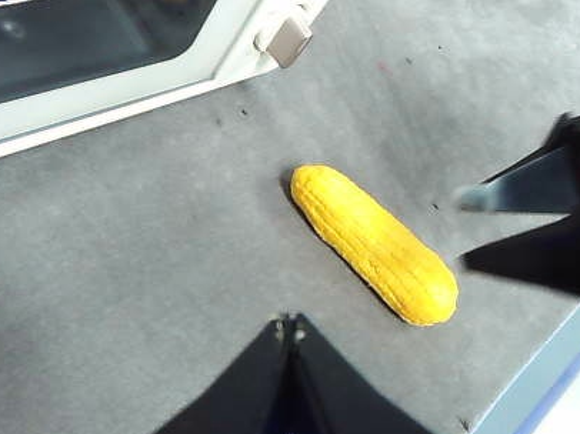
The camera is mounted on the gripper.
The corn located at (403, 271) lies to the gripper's right.
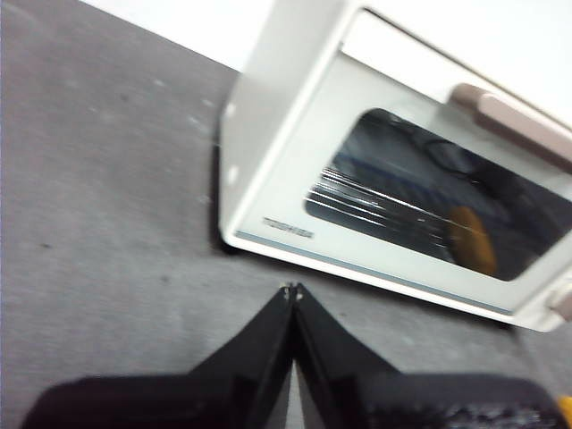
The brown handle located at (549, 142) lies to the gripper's right.
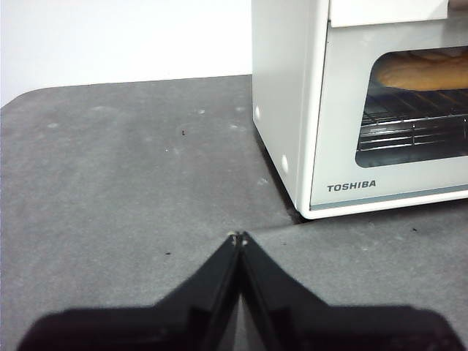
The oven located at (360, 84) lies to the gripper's right.
